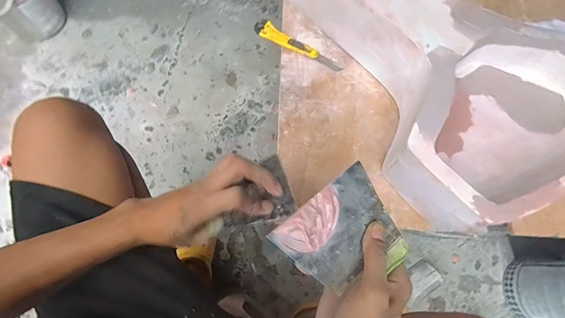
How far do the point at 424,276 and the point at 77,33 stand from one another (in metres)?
1.220

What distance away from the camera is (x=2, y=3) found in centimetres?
79.7

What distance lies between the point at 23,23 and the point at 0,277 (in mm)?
942

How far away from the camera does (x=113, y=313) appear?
0.378m

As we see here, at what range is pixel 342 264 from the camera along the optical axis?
0.919 feet

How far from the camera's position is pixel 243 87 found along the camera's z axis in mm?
897

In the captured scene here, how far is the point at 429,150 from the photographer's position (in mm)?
409

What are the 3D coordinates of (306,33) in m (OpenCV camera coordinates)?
(0.051, -0.266, 0.631)

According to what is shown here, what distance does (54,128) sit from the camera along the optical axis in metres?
0.417

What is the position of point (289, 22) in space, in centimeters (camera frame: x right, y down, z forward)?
(1.5, -29.8, 64.8)

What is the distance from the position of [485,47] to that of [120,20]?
1.018 metres

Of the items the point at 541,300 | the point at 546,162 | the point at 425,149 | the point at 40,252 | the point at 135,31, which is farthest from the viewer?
the point at 135,31

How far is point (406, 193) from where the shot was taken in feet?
1.592

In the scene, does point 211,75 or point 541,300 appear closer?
point 541,300

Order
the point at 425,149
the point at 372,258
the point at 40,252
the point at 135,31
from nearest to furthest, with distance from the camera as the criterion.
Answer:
1. the point at 372,258
2. the point at 40,252
3. the point at 425,149
4. the point at 135,31

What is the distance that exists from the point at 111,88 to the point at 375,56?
0.755 meters

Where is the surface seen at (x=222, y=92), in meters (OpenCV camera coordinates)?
(-0.177, -0.199, 0.886)

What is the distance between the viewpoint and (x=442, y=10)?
488mm

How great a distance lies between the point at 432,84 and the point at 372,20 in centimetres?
15.3

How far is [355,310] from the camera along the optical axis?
0.249 meters

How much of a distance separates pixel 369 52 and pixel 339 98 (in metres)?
0.101

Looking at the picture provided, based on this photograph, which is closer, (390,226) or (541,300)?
(390,226)

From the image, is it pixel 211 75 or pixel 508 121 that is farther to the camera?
pixel 211 75
